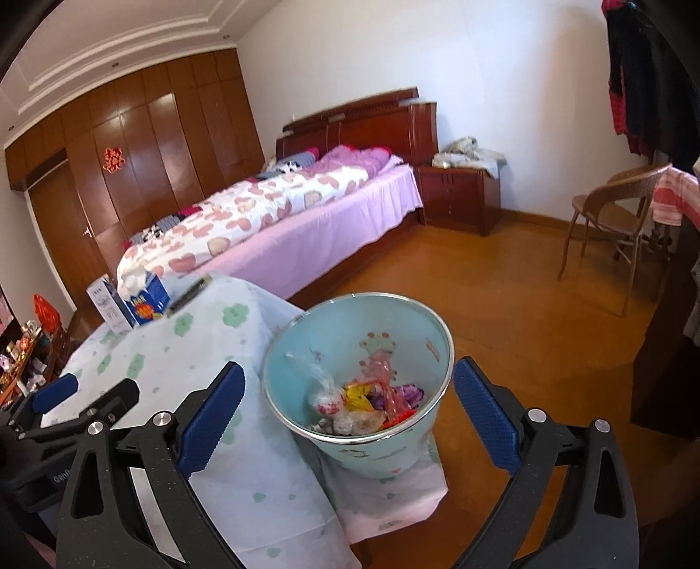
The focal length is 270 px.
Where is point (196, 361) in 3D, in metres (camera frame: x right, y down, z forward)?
(-0.202, 0.100, 0.315)

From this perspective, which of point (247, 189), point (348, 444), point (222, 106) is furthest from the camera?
point (222, 106)

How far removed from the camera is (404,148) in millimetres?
1829

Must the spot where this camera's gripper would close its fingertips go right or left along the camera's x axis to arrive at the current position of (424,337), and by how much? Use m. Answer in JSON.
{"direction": "right", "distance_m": 0.103}

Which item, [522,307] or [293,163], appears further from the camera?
[293,163]

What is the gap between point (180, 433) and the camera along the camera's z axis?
2.62 inches

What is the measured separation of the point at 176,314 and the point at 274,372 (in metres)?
0.279

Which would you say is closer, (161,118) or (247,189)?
(247,189)

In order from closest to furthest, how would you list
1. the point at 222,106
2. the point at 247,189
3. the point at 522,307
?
the point at 522,307, the point at 247,189, the point at 222,106

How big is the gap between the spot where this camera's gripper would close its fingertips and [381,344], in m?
0.303

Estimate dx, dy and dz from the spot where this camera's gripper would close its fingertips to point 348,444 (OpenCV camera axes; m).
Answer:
(0.000, 0.098, 0.075)

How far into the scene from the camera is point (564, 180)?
4.364ft

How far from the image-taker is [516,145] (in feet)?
4.789

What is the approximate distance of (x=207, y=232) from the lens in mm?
1129

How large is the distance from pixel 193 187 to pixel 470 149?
3252 mm

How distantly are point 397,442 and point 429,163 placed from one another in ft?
6.386

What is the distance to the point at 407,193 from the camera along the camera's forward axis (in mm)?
1796

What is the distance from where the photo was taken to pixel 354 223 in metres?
1.509

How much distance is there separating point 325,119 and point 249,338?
2698 mm

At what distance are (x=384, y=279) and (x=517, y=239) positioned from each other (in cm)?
99.7

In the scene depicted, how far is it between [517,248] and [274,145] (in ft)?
10.923

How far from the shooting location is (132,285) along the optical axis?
16.52 inches

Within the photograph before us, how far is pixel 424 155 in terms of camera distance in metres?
1.764

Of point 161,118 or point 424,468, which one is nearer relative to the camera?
point 424,468

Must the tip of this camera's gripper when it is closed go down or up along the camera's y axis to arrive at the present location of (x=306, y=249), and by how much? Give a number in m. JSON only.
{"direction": "up", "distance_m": 0.223}

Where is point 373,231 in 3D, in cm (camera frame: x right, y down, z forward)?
(16.6, -34.2, 163.7)

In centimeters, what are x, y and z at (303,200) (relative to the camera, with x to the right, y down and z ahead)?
(-22.4, -45.5, 135.2)
